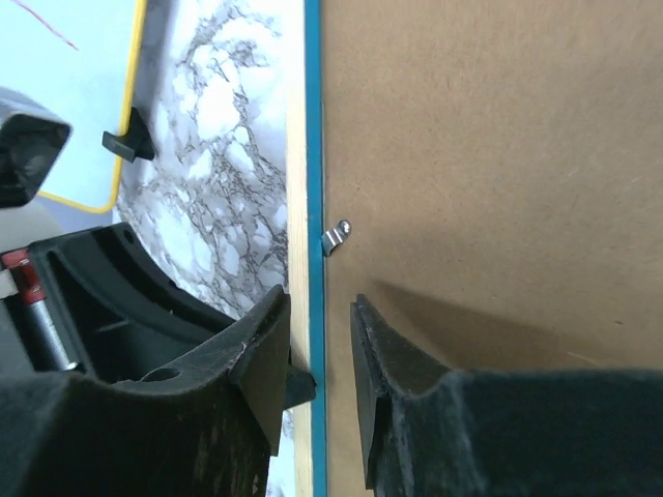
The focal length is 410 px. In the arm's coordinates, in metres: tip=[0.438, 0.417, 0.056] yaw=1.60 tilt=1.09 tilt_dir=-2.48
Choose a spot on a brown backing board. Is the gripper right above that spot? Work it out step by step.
Brown backing board: at (493, 128)
Where the gripper would land: (368, 295)
Offset right in the picture ≈ 0.055 m
Offset up in the picture ≈ 0.056 m
Picture right, in the arm's axes = (cos(yaw), sin(yaw)) = (cos(1.60), sin(1.60)) = (-0.029, 1.000)
Picture up, in the arm's axes = (-sin(yaw), cos(yaw)) = (-1.000, -0.029)
Move = offset right × picture right + offset up × picture up = 0.055 × (-0.029, 1.000) + 0.056 × (-1.000, -0.029) = (-0.058, 0.053) m
Target = tip + move = (0.438, 0.417) + (-0.058, 0.053) = (0.380, 0.470) m
Distance to move = √((-0.058)² + 0.053²) = 0.079 m
Lined up (within 0.02 m)? 0.079 ≥ 0.02, so no
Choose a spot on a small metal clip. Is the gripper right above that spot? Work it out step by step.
Small metal clip: at (337, 235)
Where the gripper would land: (368, 295)
Offset right in the picture ≈ -0.015 m
Offset up in the picture ≈ 0.024 m
Picture right, in the arm's axes = (cos(yaw), sin(yaw)) = (cos(1.60), sin(1.60)) = (-0.029, 1.000)
Picture up, in the arm's axes = (-sin(yaw), cos(yaw)) = (-1.000, -0.029)
Move = offset right × picture right + offset up × picture up = -0.015 × (-0.029, 1.000) + 0.024 × (-1.000, -0.029) = (-0.024, -0.016) m
Target = tip + move = (0.438, 0.417) + (-0.024, -0.016) = (0.414, 0.401) m
Distance to move = √((-0.024)² + (-0.016)²) = 0.029 m
Lined up (within 0.02 m)? 0.029 ≥ 0.02, so no
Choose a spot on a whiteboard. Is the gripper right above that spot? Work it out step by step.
Whiteboard: at (67, 51)
Where the gripper would land: (368, 295)
Offset right in the picture ≈ -0.244 m
Offset up in the picture ≈ 0.160 m
Picture right, in the arm's axes = (cos(yaw), sin(yaw)) = (cos(1.60), sin(1.60)) = (-0.029, 1.000)
Picture up, in the arm's axes = (-sin(yaw), cos(yaw)) = (-1.000, -0.029)
Move = offset right × picture right + offset up × picture up = -0.244 × (-0.029, 1.000) + 0.160 × (-1.000, -0.029) = (-0.153, -0.249) m
Target = tip + move = (0.438, 0.417) + (-0.153, -0.249) = (0.285, 0.168) m
Distance to move = √((-0.153)² + (-0.249)²) = 0.292 m
Lined up (within 0.02 m)? 0.292 ≥ 0.02, so no
